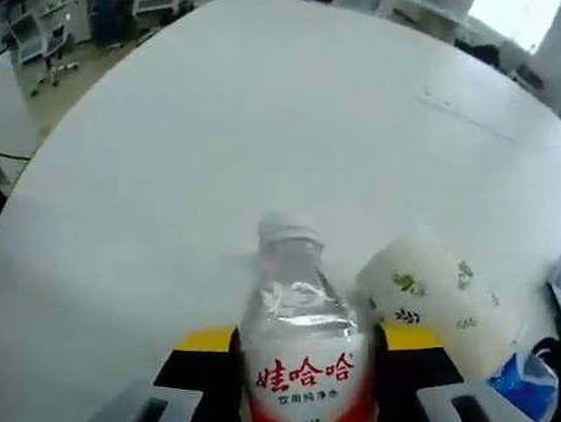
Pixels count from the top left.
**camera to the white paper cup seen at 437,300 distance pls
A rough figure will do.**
4 in

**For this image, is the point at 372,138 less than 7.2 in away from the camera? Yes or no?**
no

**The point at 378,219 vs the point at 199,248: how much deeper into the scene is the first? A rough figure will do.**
1 in

